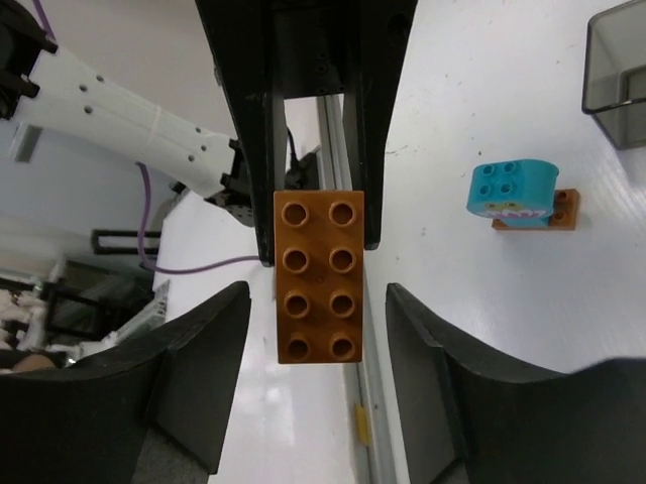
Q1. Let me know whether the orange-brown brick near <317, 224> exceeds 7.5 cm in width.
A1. no

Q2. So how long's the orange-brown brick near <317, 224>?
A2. 6.2 cm

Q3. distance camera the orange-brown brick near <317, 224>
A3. 13.9 cm

